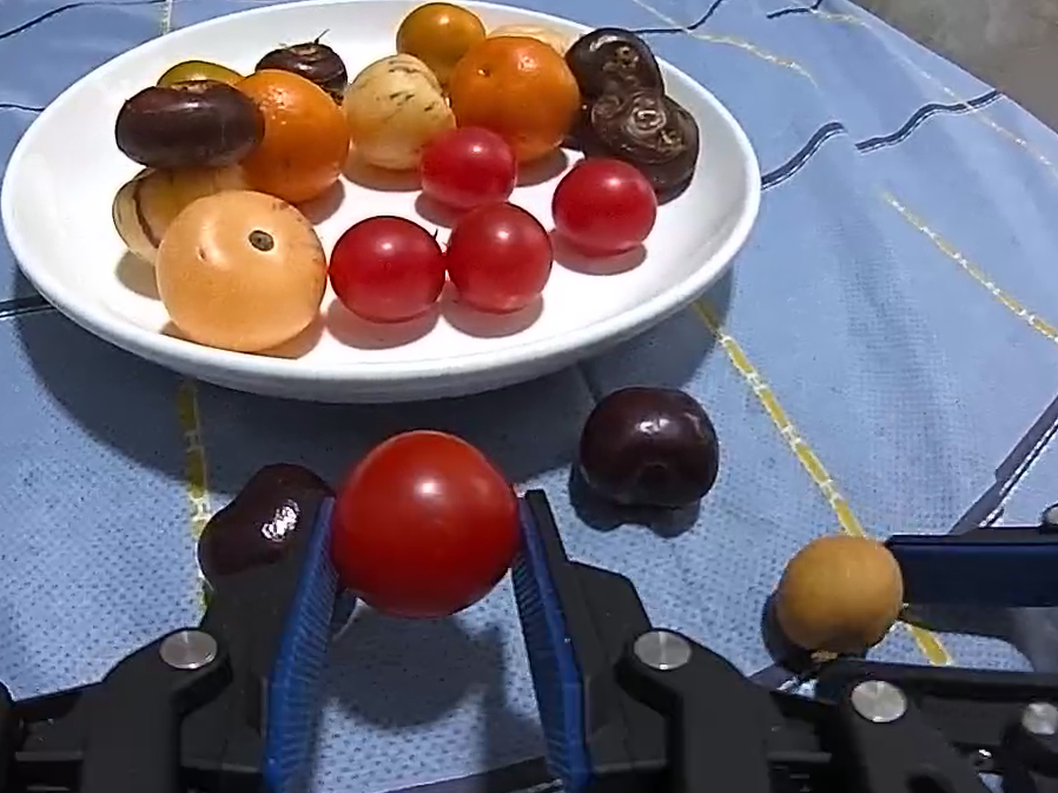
<question>Would you mind estimating how wide the red cherry tomato at x=422, y=535 is? [centimetres]</question>
<answer>2.8 centimetres</answer>
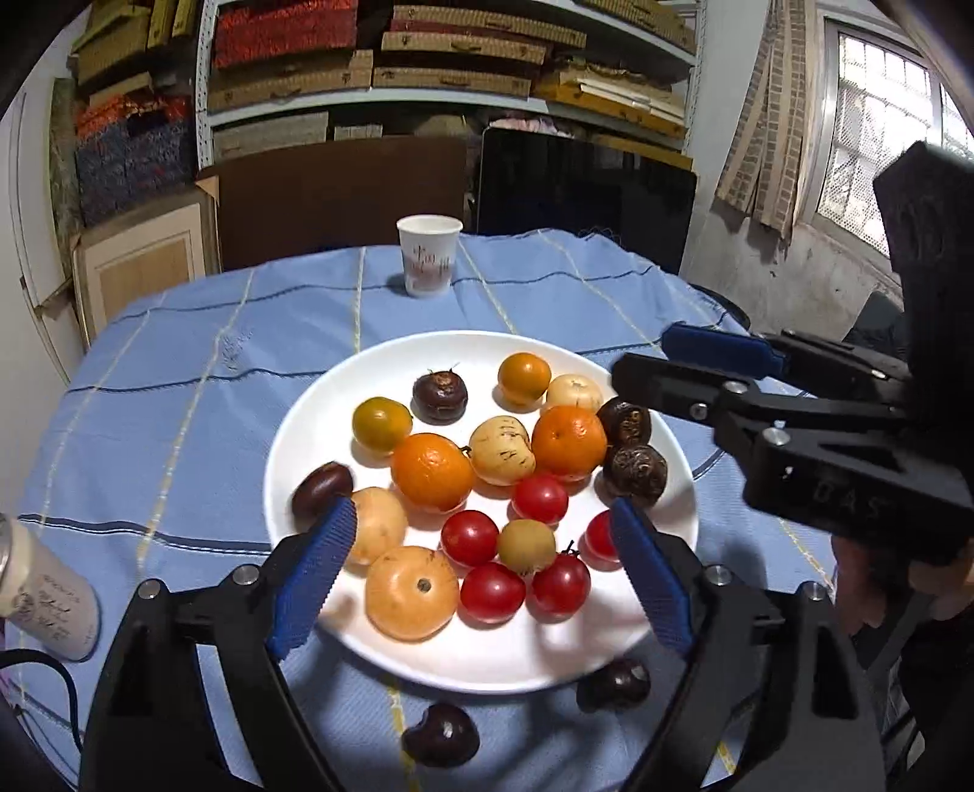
<question>Would you mind estimating how wide the paper cup at x=427, y=237 is? [centimetres]</question>
<answer>5.8 centimetres</answer>
